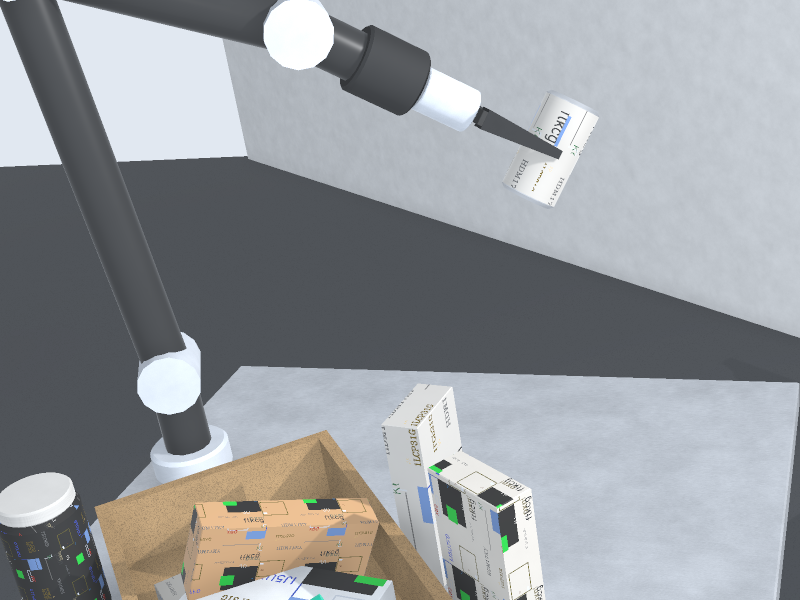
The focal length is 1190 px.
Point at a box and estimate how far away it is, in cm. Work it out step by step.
Pixel: (274, 540)
Opposite edges: (185, 551), (372, 546)
Span in the image = sqrt((372 - 185)^2 + (551 - 546)^2) = 187 px
Real span: about 17.4 cm
Distance = focal length * real span / span in the image = 1190 * 17.4 / 187 = 110.7 cm
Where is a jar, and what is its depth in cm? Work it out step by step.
Pixel: (50, 540)
Opposite edges: (7, 557), (90, 531)
Span in the image = sqrt((90 - 7)^2 + (557 - 531)^2) = 87 px
Real span: about 7.9 cm
Distance = focal length * real span / span in the image = 1190 * 7.9 / 87 = 108.1 cm
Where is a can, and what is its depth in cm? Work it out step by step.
Pixel: (560, 132)
Opposite edges: (526, 198), (574, 100)
Span in the image = sqrt((574 - 526)^2 + (198 - 100)^2) = 109 px
Real span: about 12.0 cm
Distance = focal length * real span / span in the image = 1190 * 12.0 / 109 = 131.0 cm
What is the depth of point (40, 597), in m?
1.146
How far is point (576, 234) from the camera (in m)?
4.105
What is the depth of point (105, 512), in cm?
123.1
